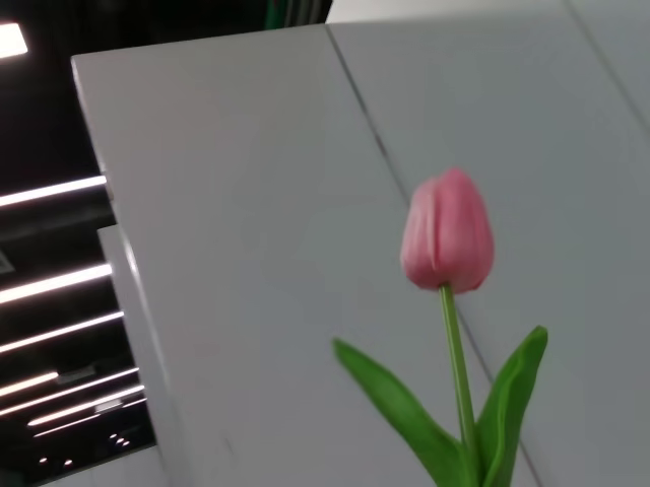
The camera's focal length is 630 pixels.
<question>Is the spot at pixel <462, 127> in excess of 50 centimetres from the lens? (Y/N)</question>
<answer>Y</answer>
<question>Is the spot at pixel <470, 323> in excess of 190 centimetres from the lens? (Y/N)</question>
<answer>N</answer>
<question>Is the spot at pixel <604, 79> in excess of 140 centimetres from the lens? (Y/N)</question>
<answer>N</answer>
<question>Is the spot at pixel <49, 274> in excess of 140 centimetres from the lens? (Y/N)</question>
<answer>Y</answer>
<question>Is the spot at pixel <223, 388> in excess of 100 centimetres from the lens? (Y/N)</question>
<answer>N</answer>
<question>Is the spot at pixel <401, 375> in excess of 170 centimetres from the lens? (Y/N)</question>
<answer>N</answer>
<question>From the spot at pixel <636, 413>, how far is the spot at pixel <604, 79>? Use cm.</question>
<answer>~46.7 centimetres</answer>
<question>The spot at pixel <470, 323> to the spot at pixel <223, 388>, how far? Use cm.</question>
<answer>~32.5 centimetres</answer>
